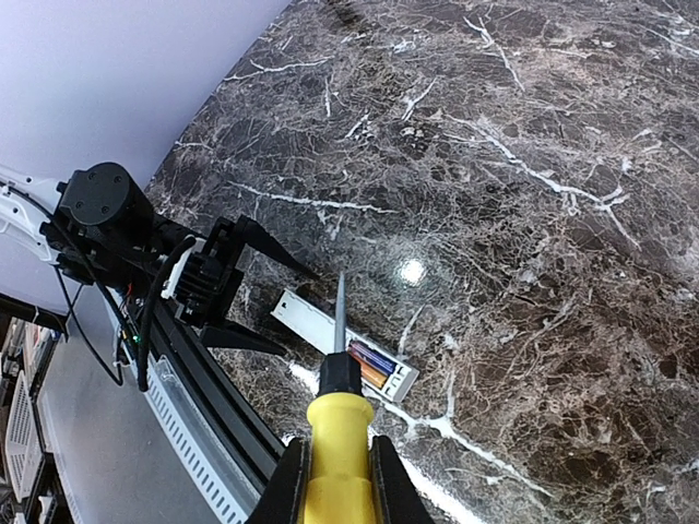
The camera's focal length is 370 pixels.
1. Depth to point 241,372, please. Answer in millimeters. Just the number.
378
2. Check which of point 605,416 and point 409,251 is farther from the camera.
point 409,251
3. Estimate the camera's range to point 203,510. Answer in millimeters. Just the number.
335
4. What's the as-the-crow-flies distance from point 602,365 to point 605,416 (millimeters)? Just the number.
37
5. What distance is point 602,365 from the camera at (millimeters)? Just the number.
215
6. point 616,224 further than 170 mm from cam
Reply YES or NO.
YES
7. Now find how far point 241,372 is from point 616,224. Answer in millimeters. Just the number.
381
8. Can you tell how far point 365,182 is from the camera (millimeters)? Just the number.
384
